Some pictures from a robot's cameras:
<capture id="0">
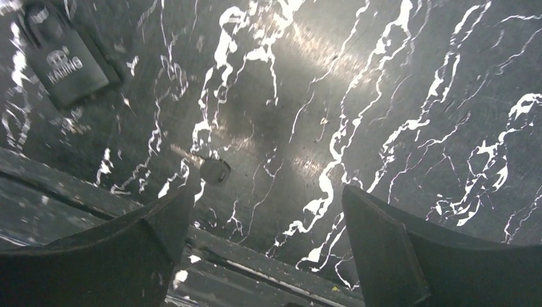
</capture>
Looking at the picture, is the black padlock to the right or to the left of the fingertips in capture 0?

left

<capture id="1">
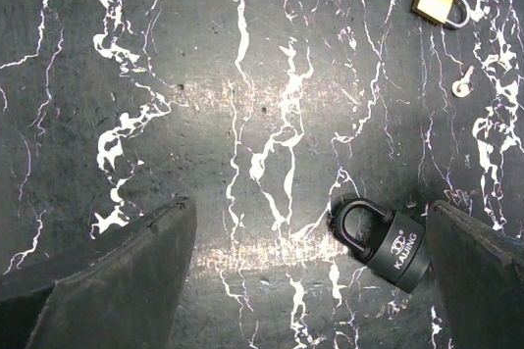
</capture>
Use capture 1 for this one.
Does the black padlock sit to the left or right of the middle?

right

